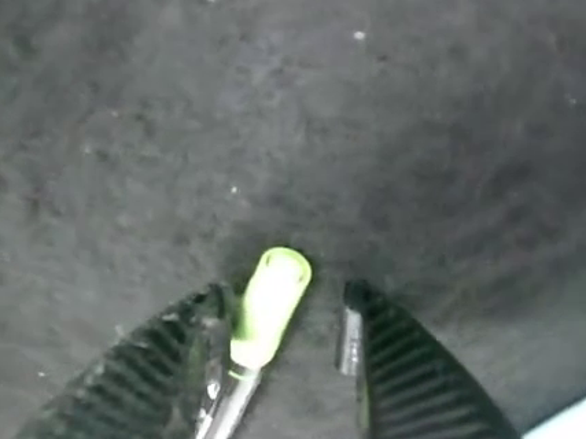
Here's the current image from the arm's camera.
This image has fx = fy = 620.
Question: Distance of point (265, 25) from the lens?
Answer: 84 millimeters

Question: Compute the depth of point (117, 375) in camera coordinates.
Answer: 101 millimeters

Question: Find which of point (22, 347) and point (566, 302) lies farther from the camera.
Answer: point (22, 347)

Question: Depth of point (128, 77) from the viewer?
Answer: 91 millimeters

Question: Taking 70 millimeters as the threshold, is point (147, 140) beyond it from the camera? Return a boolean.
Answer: true

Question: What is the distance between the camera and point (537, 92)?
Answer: 86 millimeters

